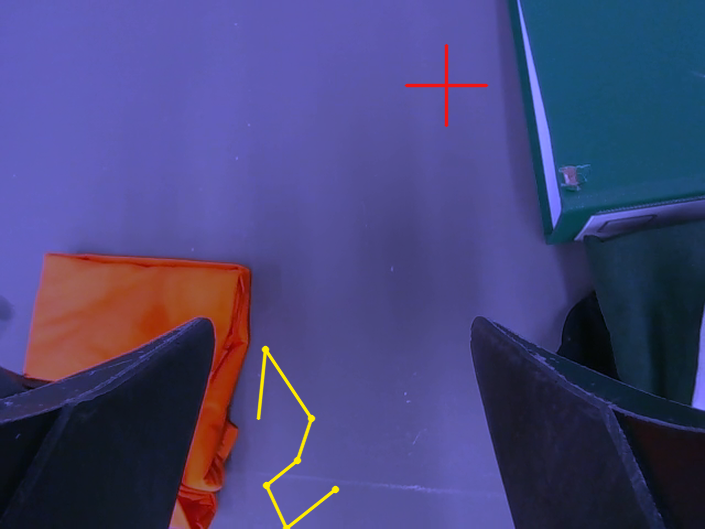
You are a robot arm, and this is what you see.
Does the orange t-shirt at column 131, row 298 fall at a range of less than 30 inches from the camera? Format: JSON {"value": true}
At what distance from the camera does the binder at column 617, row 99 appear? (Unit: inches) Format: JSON {"value_in": 8.0}
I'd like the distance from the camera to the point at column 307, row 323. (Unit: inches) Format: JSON {"value_in": 12.2}
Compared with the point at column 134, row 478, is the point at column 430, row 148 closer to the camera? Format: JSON {"value": false}
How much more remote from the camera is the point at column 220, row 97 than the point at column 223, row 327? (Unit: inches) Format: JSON {"value_in": 2.0}
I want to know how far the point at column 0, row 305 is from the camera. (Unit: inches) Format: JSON {"value_in": 15.9}
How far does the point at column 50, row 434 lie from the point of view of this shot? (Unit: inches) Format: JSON {"value_in": 2.6}
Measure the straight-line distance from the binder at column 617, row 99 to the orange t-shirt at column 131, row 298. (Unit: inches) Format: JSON {"value_in": 13.2}
